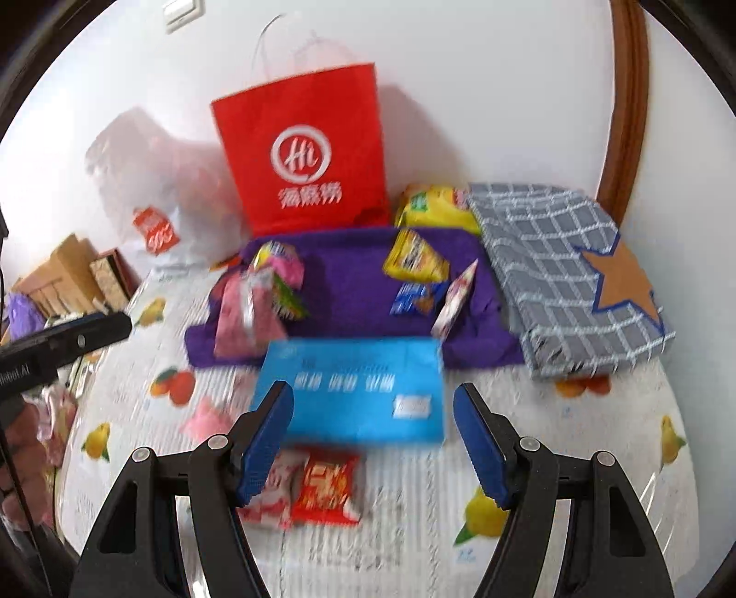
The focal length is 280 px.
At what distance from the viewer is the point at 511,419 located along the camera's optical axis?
0.763 feet

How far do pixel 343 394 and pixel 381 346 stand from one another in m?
0.052

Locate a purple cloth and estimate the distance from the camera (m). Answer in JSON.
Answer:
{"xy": [349, 285], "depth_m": 0.367}

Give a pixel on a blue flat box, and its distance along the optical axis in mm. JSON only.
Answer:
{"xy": [356, 391], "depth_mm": 207}

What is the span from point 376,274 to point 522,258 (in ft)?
0.626

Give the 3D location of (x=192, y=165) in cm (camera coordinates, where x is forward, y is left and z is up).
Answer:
(33.9, 28.9, 23.5)

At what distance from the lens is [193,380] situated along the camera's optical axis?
0.950ft

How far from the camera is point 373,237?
398 mm

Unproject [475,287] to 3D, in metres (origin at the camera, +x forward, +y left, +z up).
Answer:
(0.306, -0.115, 0.029)

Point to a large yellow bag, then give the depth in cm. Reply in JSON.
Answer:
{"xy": [437, 209], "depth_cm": 41.1}

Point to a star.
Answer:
[623, 279]

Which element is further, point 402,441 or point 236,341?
point 236,341

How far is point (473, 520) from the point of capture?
6.92 inches

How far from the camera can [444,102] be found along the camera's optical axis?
359 millimetres

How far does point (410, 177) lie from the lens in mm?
463

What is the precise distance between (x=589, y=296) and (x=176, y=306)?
61.0cm

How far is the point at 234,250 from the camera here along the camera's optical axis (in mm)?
443

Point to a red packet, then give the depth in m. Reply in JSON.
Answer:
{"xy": [326, 490], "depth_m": 0.190}

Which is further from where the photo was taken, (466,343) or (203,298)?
(203,298)

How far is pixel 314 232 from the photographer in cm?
40.4

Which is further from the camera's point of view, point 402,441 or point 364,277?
point 364,277

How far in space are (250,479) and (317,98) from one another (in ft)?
1.229
